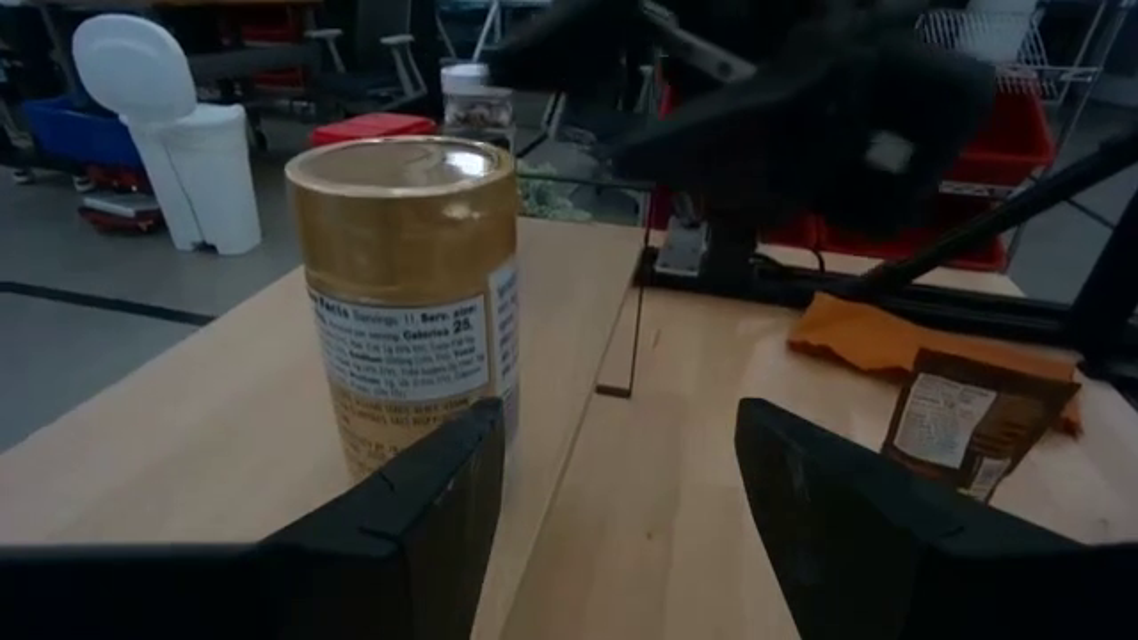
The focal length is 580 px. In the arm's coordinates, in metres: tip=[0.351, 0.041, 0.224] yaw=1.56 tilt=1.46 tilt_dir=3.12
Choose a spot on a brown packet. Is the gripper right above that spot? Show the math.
Brown packet: at (978, 409)
Spot straight below the gripper: below the picture
Offset right in the picture ~ 0.238 m
Offset up in the picture ~ 0.194 m
Picture right, in the arm's axes = (cos(yaw), sin(yaw)) = (cos(1.56), sin(1.56)) = (0.011, 1.000)
Picture up, in the arm's axes = (-sin(yaw), cos(yaw)) = (-1.000, 0.011)
Move = offset right * picture right + offset up * picture up = 0.238 * (0.011, 1.000) + 0.194 * (-1.000, 0.011) = (-0.191, 0.240) m
Goal = tip + move = (0.351, 0.041) + (-0.191, 0.240) = (0.160, 0.281) m
Distance to move = sqrt((-0.191)**2 + 0.240**2) = 0.307 m
Lined up (within 0.02 m)? 0.307 >= 0.02, so no
